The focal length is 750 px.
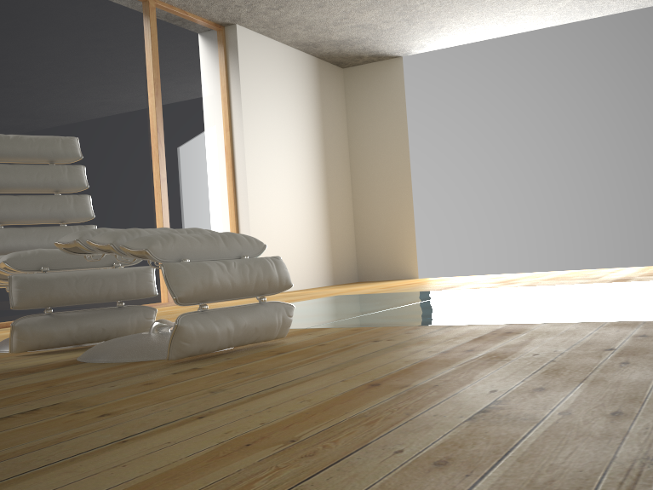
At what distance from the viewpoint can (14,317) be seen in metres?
4.69

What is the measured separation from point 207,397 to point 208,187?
5.01 metres

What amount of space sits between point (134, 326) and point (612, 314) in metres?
1.84

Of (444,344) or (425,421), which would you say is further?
(444,344)

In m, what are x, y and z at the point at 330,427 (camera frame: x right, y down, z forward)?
(0.01, 0.30, 1.25)

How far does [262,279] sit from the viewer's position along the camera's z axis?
249 centimetres

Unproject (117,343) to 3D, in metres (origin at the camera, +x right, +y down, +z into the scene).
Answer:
(-0.69, 0.32, 2.51)

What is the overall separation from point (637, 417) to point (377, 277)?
288 inches

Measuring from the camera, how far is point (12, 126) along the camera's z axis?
188 inches

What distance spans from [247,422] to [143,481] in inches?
13.5

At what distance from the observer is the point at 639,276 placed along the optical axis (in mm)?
5382

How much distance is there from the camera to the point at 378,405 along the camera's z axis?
1.40 meters

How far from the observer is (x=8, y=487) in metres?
1.03

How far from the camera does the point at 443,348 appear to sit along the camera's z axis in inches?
85.1

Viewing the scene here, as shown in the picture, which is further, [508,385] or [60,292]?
[60,292]

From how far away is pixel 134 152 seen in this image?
18.8 feet

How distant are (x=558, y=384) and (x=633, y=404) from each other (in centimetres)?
23

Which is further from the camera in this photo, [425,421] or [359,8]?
[359,8]

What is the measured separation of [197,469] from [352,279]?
24.4ft

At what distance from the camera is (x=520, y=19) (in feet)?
23.7

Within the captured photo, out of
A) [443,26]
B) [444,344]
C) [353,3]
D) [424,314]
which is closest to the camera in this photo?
[444,344]

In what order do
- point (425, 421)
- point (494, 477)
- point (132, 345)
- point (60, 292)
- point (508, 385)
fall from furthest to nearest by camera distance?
point (60, 292) → point (132, 345) → point (508, 385) → point (425, 421) → point (494, 477)

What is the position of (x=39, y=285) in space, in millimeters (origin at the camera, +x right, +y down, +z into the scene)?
(-1052, 150, 2783)
